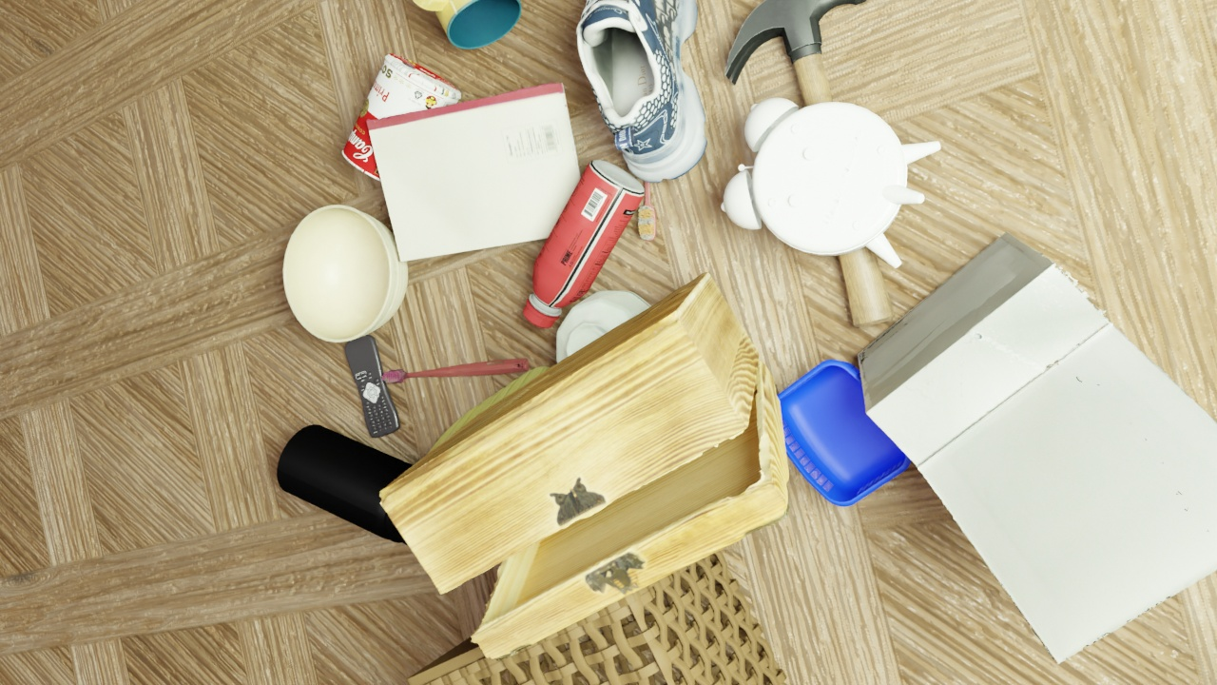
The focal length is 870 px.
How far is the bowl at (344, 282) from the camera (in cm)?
98.6
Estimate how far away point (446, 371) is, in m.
0.967
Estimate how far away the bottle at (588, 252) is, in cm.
87.3
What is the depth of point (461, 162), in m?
0.891
